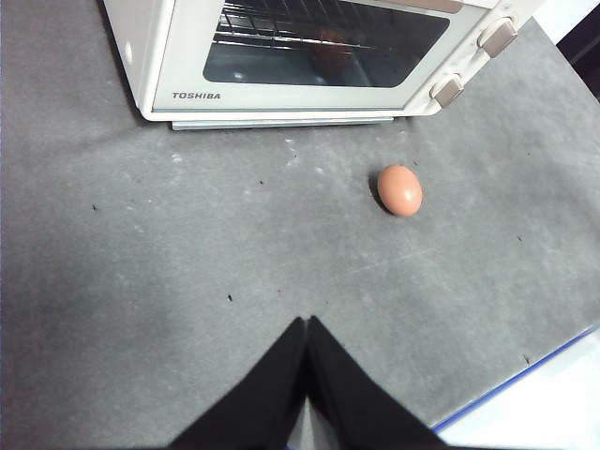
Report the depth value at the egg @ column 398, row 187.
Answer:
45.2 cm.
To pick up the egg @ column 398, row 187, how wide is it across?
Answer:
4.6 cm.
